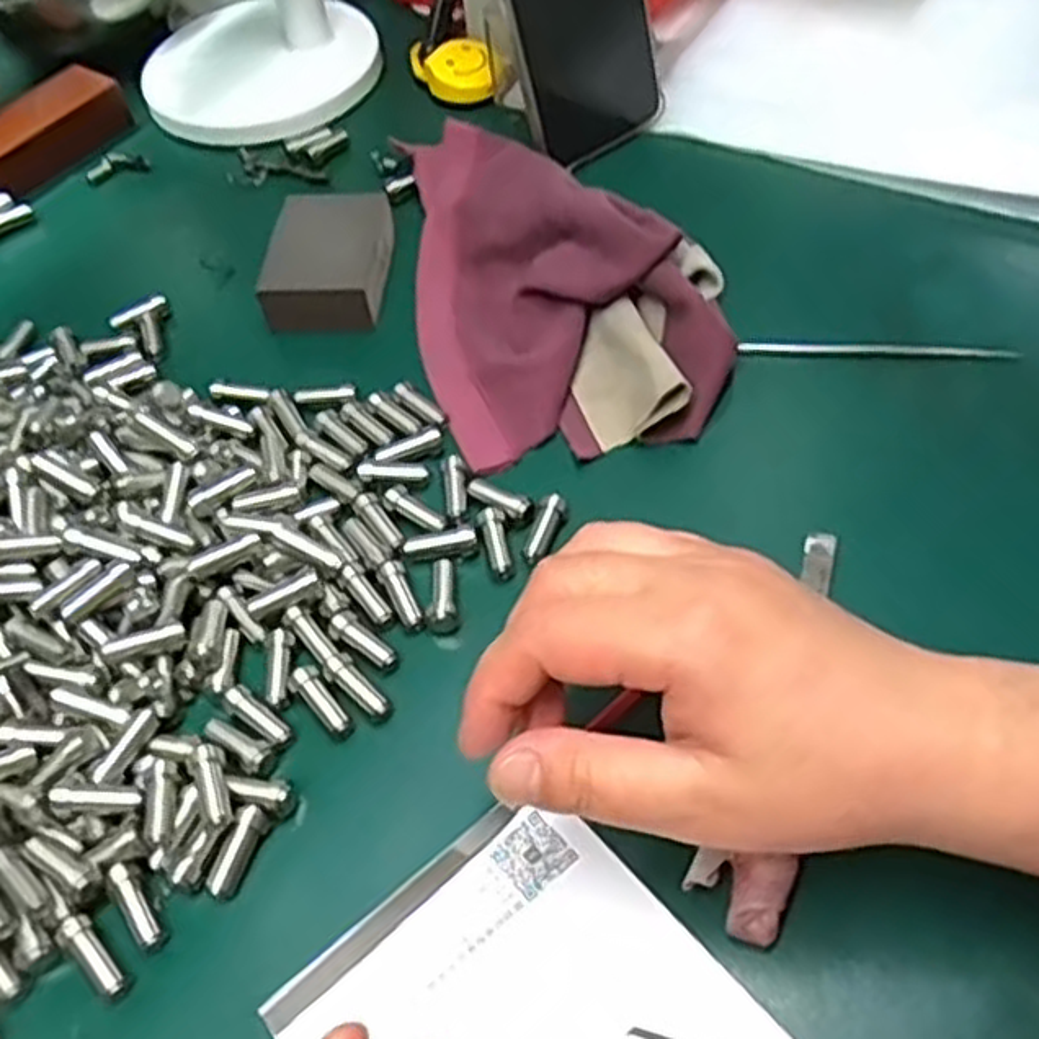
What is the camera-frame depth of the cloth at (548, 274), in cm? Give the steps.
Opposite edges: (475, 126), (477, 472)
Real size across the view ≈ 15.1 cm
Size in pixels = sqrt((477 - 475)^2 + (472 - 126)^2) = 346 px
Focal length ≈ 1020 px
Depth = focal length * real size / size in pixels = 1020 * 15.1 / 346 = 44.5 cm
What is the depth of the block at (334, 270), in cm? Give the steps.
Opposite edges: (323, 193), (323, 332)
Real size across the view ≈ 6.3 cm
Size in pixels = 332 - 193 = 139 px
Depth = focal length * real size / size in pixels = 1020 * 6.3 / 139 = 46.2 cm
